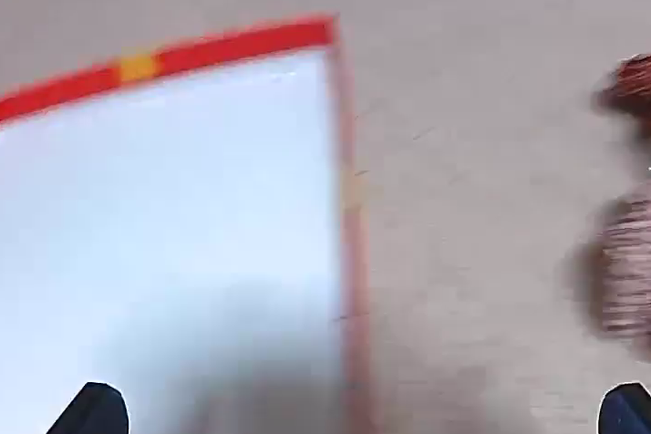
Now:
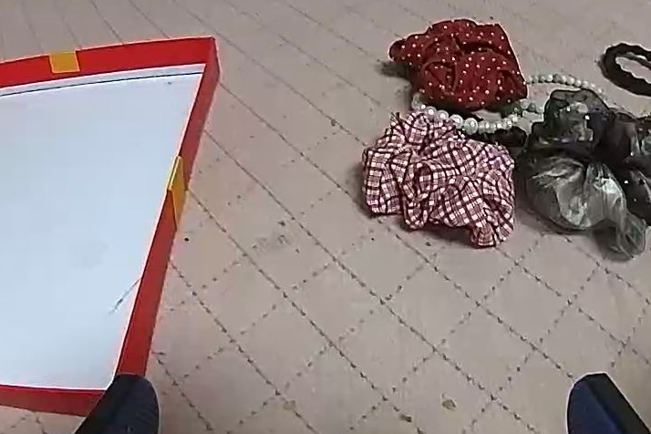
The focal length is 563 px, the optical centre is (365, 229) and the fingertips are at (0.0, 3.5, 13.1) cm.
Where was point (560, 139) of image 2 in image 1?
out of view
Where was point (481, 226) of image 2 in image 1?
out of view
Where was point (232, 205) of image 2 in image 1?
[418, 307]
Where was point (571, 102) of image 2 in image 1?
out of view
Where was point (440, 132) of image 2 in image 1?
out of view
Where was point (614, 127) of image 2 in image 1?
out of view
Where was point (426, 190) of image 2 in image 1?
out of view
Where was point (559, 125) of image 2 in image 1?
out of view
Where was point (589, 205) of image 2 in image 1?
out of view
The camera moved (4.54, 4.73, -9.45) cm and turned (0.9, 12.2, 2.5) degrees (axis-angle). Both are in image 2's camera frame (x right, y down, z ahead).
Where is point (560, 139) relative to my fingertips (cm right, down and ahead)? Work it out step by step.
In image 1: out of view, so can't triangulate
Depth by eye ≈ 29.2 cm
Right of the camera ≈ 10.7 cm
Down from the camera ≈ -4.9 cm
Offset = (right, down, depth) − fingertips = (10.7, -4.9, 29.2) − (0.0, 3.5, 13.1) = (10.7, -8.4, 16.1) cm
Between the fingers? no
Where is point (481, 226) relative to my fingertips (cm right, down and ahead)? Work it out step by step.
In image 1: out of view, so can't triangulate
Depth by eye ≈ 28.1 cm
Right of the camera = (x − centre x) × depth ÷ focal length = (481 − 365) × 28.1 ÷ 563 = 5.8 cm
Down from the camera = (y − centre y) × depth ÷ focal length = (226 − 229) × 28.1 ÷ 563 = -0.1 cm
Offset = (right, down, depth) − fingertips = (5.8, -0.1, 28.1) − (0.0, 3.5, 13.1) = (5.8, -3.6, 15.0) cm
Between the fingers? no
